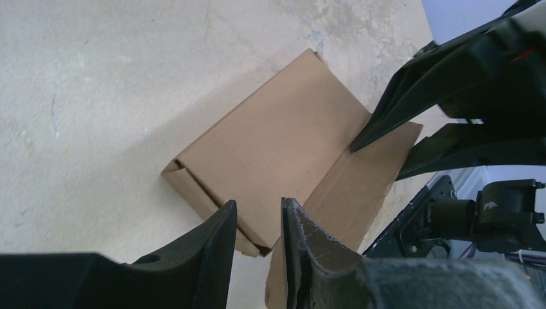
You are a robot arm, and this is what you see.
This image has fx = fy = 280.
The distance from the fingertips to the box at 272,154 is 0.07 metres.
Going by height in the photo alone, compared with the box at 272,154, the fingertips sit lower.
